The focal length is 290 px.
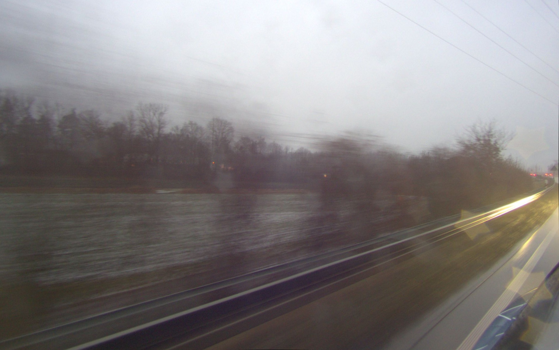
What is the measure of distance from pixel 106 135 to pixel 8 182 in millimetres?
1211

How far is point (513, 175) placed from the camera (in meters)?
24.6

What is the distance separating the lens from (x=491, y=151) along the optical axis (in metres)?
22.5

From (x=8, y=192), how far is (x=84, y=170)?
81 centimetres

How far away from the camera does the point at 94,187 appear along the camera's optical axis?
171 inches

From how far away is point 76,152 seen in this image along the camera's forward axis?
170 inches

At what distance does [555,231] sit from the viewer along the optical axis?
756cm

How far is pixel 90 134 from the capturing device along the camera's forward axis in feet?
13.1

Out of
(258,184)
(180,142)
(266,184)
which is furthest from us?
(258,184)

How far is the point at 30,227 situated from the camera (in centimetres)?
353

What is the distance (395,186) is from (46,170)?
9655 millimetres

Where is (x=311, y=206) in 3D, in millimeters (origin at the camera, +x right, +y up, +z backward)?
(825, -778, -6706)

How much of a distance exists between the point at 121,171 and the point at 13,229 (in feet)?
4.37

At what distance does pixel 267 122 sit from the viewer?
7.14 m

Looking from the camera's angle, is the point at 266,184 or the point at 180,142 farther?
the point at 266,184

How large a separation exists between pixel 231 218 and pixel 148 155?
2554 cm

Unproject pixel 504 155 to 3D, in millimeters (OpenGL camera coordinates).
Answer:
(21602, 1465, -27356)

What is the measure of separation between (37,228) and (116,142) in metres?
1.41

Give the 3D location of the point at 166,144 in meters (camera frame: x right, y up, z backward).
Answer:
(-1.86, 0.44, -4.89)

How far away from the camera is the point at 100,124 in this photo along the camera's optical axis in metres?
4.25

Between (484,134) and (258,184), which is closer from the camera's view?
(258,184)

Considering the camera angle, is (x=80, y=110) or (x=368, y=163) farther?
(x=368, y=163)

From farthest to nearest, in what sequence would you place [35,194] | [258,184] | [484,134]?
[484,134]
[258,184]
[35,194]
